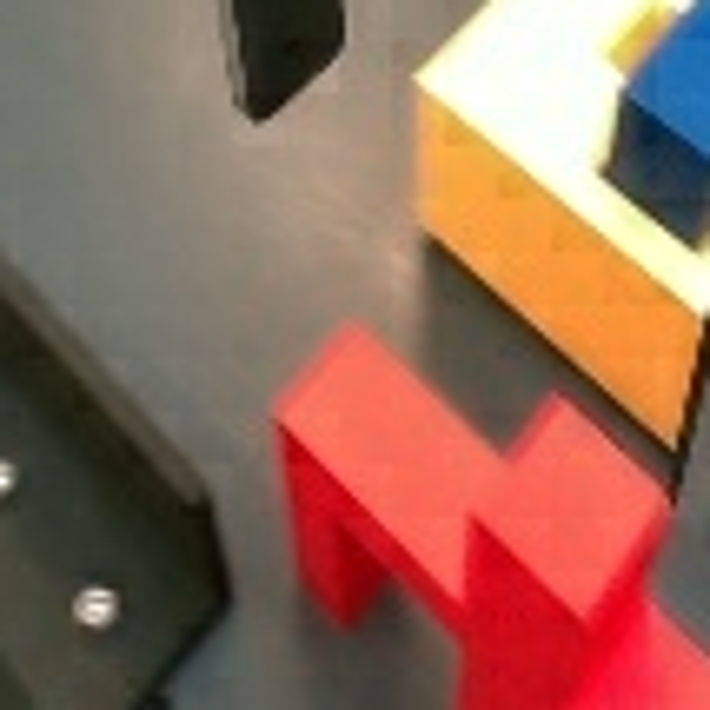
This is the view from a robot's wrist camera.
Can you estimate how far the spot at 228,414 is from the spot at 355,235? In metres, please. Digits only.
0.072
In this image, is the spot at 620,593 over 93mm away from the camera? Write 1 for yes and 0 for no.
1
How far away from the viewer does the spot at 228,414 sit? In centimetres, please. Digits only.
34.7
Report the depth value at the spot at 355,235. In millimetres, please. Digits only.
381
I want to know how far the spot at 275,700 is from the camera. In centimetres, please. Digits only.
30.0
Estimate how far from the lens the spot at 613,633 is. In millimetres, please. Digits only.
223
